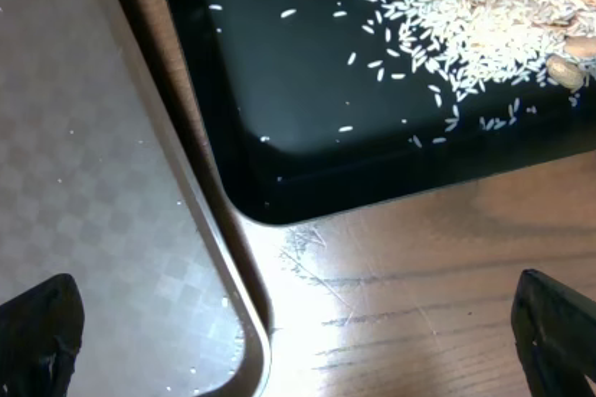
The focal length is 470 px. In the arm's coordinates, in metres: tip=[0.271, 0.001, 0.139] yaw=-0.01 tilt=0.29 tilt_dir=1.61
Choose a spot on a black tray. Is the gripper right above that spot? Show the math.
Black tray: pixel (281, 89)
Going straight down, the gripper lands at: (293, 171)
Error right in the picture ≈ -0.006 m
Error up in the picture ≈ 0.041 m
Picture right, in the arm's axes = (cos(yaw), sin(yaw)) = (cos(-0.01), sin(-0.01)) = (1.000, -0.010)
Picture up, in the arm's axes = (-sin(yaw), cos(yaw)) = (0.010, 1.000)
Move = error right * picture right + error up * picture up = -0.006 * (1.000, -0.010) + 0.041 * (0.010, 1.000) = (-0.006, 0.041) m
Goal = tip + move = (0.271, 0.001) + (-0.006, 0.041) = (0.265, 0.042) m
Distance to move = sqrt((-0.006)^2 + 0.041^2) = 0.041 m
Lined up (within 0.02 m)? 0.041 >= 0.02, so no
